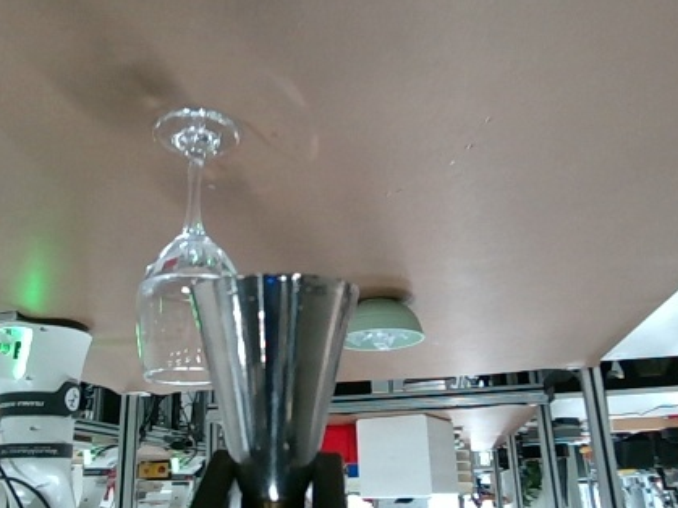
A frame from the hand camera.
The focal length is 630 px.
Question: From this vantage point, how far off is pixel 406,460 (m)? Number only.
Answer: 2.239

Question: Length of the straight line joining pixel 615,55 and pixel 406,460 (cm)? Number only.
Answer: 200.4

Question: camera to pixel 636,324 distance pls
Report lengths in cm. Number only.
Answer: 117.9

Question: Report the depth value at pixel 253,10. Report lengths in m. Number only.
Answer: 0.379

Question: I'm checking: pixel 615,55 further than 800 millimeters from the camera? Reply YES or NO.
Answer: NO

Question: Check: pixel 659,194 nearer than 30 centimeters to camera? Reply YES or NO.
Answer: NO

